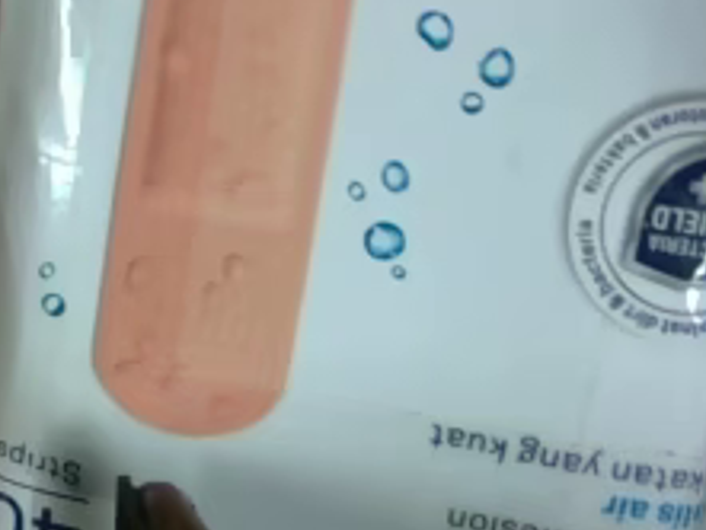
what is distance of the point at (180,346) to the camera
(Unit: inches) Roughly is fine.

4

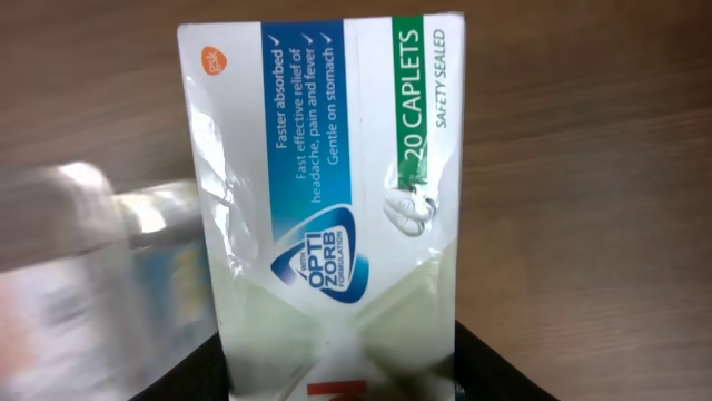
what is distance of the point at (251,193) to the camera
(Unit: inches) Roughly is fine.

3

